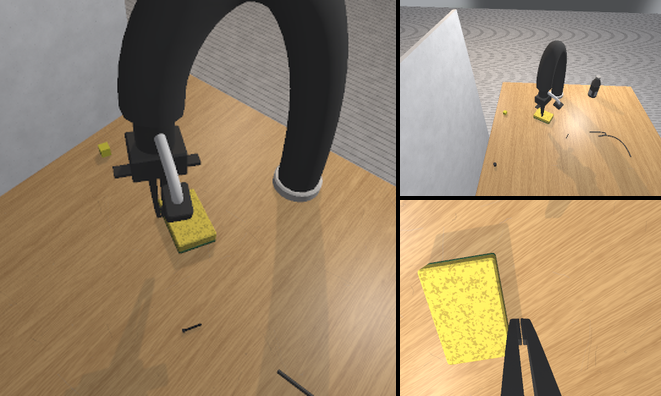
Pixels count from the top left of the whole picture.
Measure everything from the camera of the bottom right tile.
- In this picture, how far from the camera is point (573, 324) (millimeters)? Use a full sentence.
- The distance from the camera to point (573, 324) is 226 millimeters.
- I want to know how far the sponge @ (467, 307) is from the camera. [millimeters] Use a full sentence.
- The range from the camera to the sponge @ (467, 307) is 171 millimeters.
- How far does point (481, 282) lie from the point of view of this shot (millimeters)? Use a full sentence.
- The camera is separated from point (481, 282) by 163 millimeters.
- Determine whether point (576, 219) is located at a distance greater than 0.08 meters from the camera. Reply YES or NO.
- YES
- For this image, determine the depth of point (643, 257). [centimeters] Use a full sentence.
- From the viewpoint of this photo, point (643, 257) is 20.4 centimeters away.
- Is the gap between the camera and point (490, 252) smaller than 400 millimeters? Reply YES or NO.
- YES
